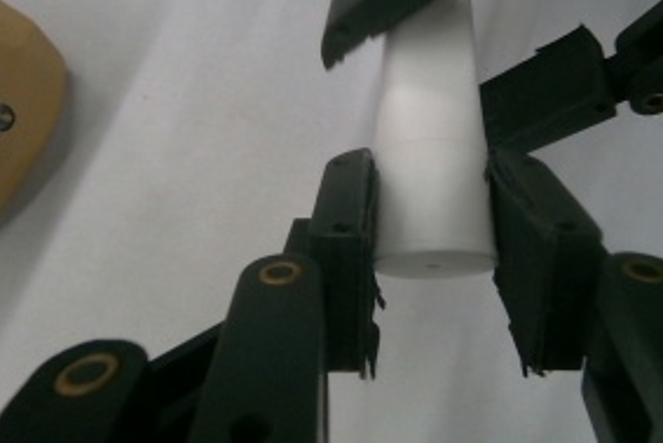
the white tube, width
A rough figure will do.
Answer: 0.02 m
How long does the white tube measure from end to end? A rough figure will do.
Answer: It comes to about 0.05 m.
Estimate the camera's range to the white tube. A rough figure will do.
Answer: Looks like 0.08 m.
